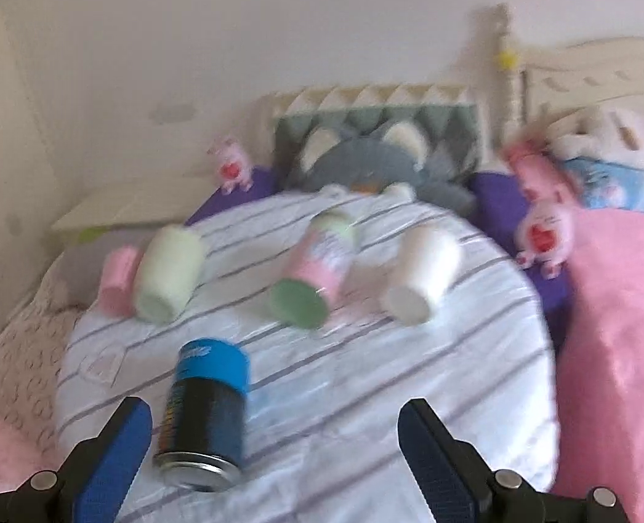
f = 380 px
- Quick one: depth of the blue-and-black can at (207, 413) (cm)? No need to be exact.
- Its depth is about 24 centimeters.
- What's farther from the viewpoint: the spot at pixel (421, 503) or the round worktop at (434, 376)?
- The round worktop at (434, 376), by depth.
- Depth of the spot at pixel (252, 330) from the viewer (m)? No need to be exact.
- I'd say 0.39 meters.
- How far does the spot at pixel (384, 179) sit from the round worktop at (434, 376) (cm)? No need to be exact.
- It's about 80 centimeters.
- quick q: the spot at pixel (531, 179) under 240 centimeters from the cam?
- yes
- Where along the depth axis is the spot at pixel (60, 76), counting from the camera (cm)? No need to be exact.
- Somewhere near 143 centimeters.
